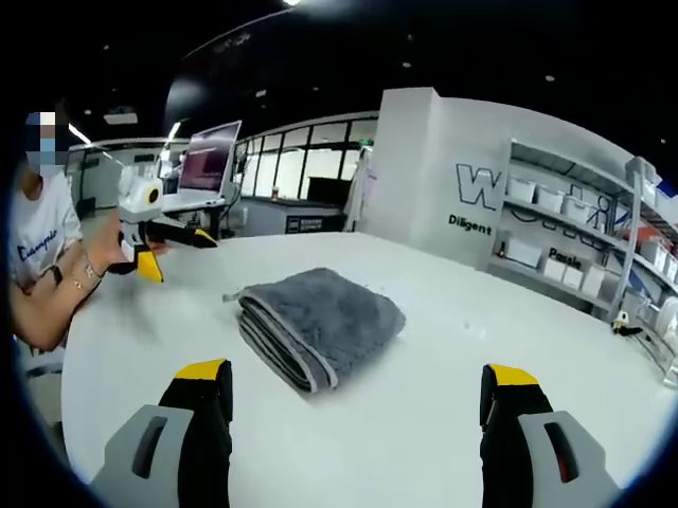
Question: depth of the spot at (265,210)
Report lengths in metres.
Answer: 2.409 metres

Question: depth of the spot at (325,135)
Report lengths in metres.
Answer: 3.782 metres

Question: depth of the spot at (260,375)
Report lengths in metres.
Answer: 0.202 metres

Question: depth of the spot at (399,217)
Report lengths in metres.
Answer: 2.563 metres

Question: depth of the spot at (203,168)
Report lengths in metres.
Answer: 0.571 metres

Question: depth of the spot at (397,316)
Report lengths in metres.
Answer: 0.292 metres

